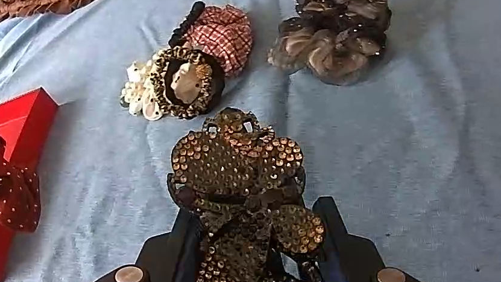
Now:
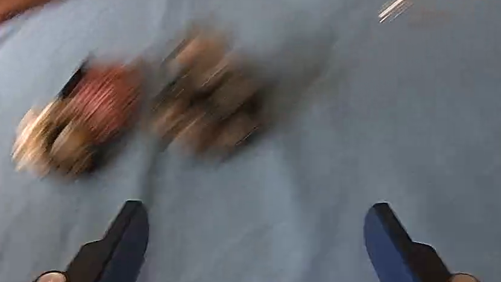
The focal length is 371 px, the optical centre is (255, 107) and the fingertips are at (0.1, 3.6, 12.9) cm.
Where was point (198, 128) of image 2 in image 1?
[328, 47]
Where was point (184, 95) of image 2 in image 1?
[310, 21]
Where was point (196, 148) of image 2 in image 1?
[327, 67]
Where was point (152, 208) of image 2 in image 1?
[287, 126]
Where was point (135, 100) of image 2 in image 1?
[252, 41]
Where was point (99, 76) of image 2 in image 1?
[214, 18]
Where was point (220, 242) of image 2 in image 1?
[365, 149]
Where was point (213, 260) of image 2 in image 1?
[359, 165]
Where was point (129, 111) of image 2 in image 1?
[246, 50]
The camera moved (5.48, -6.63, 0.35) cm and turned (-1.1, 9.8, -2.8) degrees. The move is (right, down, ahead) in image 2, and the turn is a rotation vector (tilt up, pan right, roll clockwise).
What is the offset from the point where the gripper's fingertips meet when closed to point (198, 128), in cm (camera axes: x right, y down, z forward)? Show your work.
Same point in image 1: (328, 47)
Lens distortion: small
With the camera's turn undone = (328, 47) rotated by (1.1, -9.8, 2.8) degrees = (267, 43)
Disparity in y = 43 - 128 = -85 px
Pixels from centre = 43 - 107 = -64 px
Depth = (focal length × move down - pixels from centre × move ahead) / disparity = (371 × (-6.63) - (-64) × 0.35) / (-85) = (-2459.73 - (-22.4)) / (-85) = -2437.33 / (-85) = 28.7 cm
Right of the camera = (x - centre x) × depth / focal length = (198 - 255) × 28.7 / 371 = -4.4 cm
Down from the camera = (y - centre y) × depth / focal length = (128 - 107) × 28.7 / 371 = 1.6 cm
Offset = (right, down, depth) - fingertips = (-4.4, 1.6, 28.7) - (0.1, 3.6, 12.9) = (-4.5, -2.0, 15.8) cm
Between the fingers? no
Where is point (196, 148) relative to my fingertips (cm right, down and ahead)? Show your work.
Same point in image 1: (327, 67)
Lens distortion: small
With the camera's turn undone = (327, 67) rotated by (1.1, -9.8, 2.8) degrees = (265, 63)
Disparity in y = 63 - 148 = -85 px
Pixels from centre = 63 - 107 = -44 px
Depth = (focal length × move down - pixels from centre × move ahead) / disparity = (371 × (-6.63) - (-44) × 0.35) / (-85) = (-2459.73 - (-15.4)) / (-85) = -2444.33 / (-85) = 28.8 cm
Right of the camera = (x - centre x) × depth / focal length = (196 - 255) × 28.8 / 371 = -4.6 cm
Down from the camera = (y - centre y) × depth / focal length = (148 - 107) × 28.8 / 371 = 3.2 cm
Offset = (right, down, depth) - fingertips = (-4.6, 3.2, 28.8) - (0.1, 3.6, 12.9) = (-4.7, -0.4, 15.9) cm
Between the fingers? no
